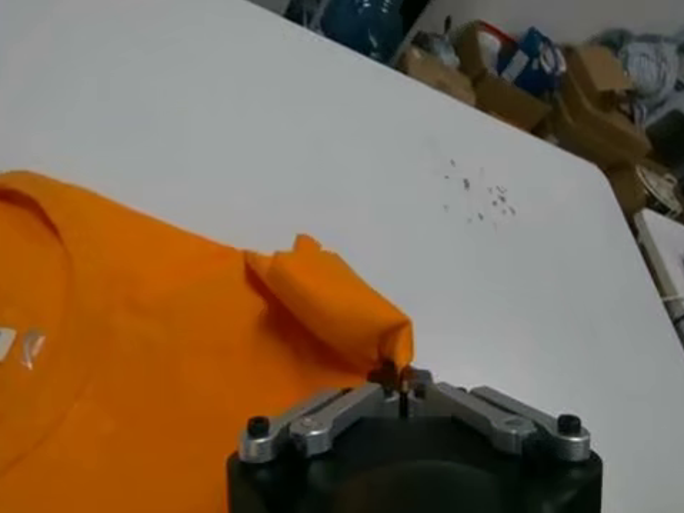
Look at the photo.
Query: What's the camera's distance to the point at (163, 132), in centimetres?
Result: 35.8 cm.
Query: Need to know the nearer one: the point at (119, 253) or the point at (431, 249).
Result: The point at (119, 253).
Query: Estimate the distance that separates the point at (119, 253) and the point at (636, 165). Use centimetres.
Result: 242.8 cm.
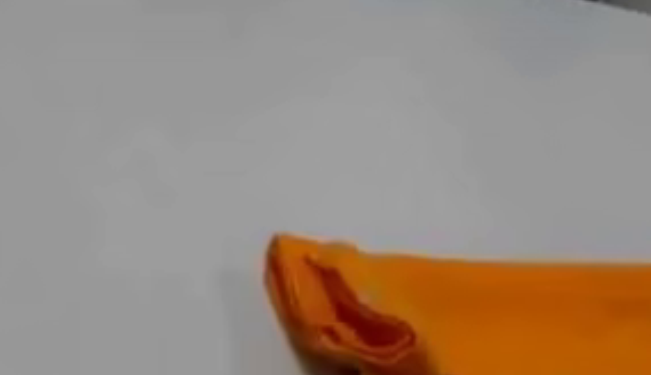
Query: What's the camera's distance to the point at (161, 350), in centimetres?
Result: 23.1 cm.
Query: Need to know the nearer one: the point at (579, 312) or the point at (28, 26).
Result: The point at (579, 312).
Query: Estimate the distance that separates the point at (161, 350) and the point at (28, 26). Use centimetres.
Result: 22.1 cm.
